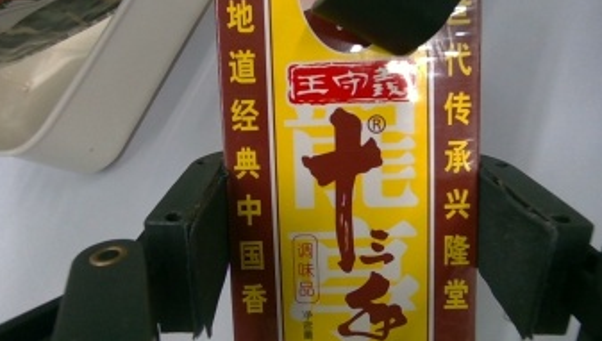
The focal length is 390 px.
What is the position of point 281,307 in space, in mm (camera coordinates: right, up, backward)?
(-4, -29, -82)

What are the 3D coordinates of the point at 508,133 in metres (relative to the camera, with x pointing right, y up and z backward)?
(0.079, 0.014, -0.145)

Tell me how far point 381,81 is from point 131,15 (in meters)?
0.156

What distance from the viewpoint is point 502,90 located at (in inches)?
5.93

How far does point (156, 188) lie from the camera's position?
0.202 meters

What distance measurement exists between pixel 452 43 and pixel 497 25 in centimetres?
10.6

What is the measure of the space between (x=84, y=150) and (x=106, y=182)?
0.095 feet

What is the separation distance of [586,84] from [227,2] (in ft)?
0.448

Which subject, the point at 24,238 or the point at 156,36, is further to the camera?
the point at 24,238

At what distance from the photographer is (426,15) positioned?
6.4 cm

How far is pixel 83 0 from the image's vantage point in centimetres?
18.0

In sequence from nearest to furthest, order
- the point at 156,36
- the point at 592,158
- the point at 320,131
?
1. the point at 320,131
2. the point at 592,158
3. the point at 156,36

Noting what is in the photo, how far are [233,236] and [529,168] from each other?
11.3 cm

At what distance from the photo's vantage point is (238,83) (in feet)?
0.254

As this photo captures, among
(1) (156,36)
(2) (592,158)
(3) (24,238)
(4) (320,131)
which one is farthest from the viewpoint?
(3) (24,238)

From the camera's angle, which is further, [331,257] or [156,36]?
[156,36]

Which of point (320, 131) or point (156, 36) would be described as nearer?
point (320, 131)

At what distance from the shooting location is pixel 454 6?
0.211ft

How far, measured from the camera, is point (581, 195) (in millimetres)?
130

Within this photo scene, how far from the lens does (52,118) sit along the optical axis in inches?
6.77

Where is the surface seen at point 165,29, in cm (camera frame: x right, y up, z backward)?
(-7.3, 7.6, -20.5)

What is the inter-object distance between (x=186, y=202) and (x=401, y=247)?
0.043 metres

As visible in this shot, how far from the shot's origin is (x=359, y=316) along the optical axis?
0.082 m
